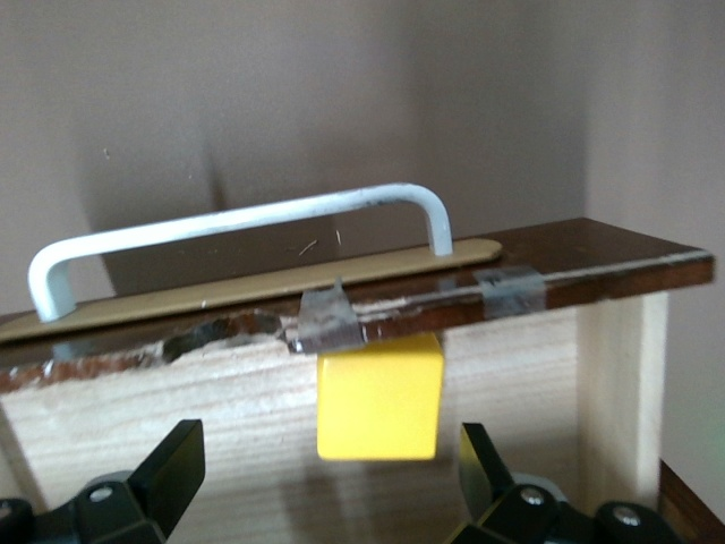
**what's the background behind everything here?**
a plain greyish wall

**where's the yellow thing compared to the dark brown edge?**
the yellow block is just under the dark brown edge.

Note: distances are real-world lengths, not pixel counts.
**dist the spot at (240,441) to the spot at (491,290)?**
My estimate is 0.164 meters.

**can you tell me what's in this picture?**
a gripper is facing a wooden drawer-like piece with a pale handle on its dark brown edge, some clear tape and a yellow block below it.

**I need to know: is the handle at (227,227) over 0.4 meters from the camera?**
no

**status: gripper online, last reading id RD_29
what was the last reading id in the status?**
RD_29

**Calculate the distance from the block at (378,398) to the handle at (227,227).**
I'd say 0.087 meters.

